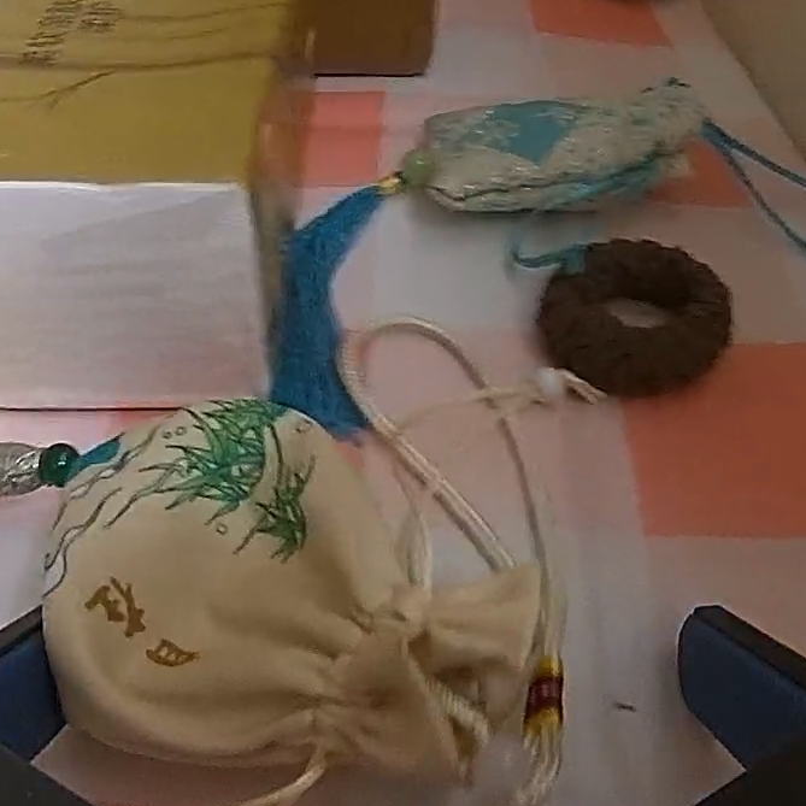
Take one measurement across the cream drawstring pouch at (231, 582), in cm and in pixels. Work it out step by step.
True span ~ 6.9 cm
Edge pixels: (43, 571), (541, 601)
Span in the image = sqrt((541 - 43)**2 + (601 - 571)**2) = 499 px
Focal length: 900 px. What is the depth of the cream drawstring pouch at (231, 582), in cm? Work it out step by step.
Distance from the camera = focal length * true span / span in the image = 900 * 6.9 / 499 = 12.4 cm
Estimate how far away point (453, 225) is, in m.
0.23
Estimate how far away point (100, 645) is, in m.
0.11
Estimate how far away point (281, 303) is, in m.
0.20
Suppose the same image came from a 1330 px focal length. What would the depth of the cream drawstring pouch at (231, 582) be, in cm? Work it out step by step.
Distance from the camera = focal length * true span / span in the image = 1330 * 6.9 / 499 = 18.4 cm
